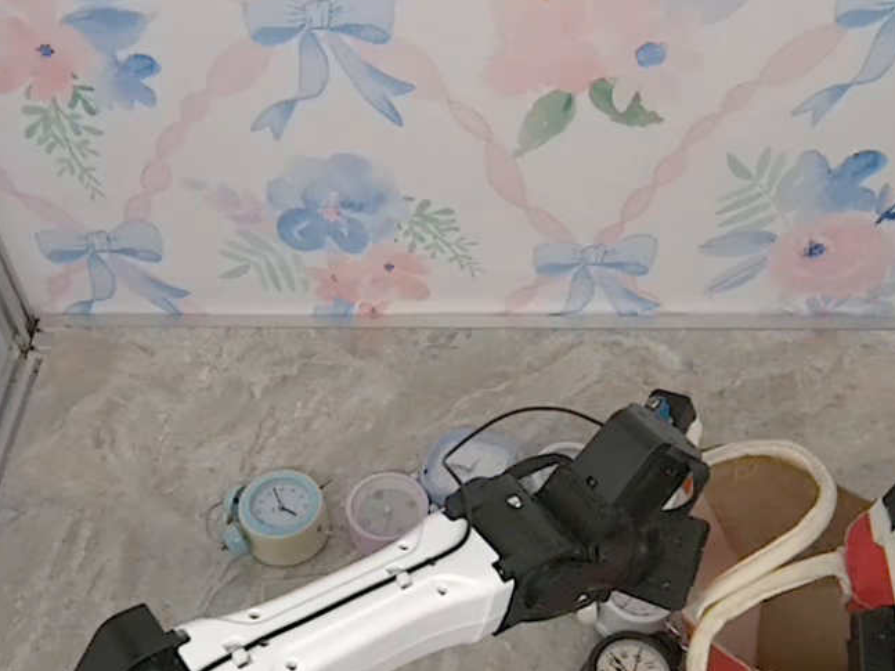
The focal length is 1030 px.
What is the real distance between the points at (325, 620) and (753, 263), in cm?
87.0
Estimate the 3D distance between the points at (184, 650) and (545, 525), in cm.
21.6
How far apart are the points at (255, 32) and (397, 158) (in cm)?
19.5
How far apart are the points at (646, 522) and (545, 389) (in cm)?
53.9
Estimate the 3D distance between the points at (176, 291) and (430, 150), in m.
0.36
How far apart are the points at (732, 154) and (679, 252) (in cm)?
13.7
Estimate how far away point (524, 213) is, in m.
1.16
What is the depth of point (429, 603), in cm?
53.8
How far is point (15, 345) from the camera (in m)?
1.26
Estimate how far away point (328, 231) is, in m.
1.18
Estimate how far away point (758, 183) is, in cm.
113.1
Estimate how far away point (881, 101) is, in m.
1.04
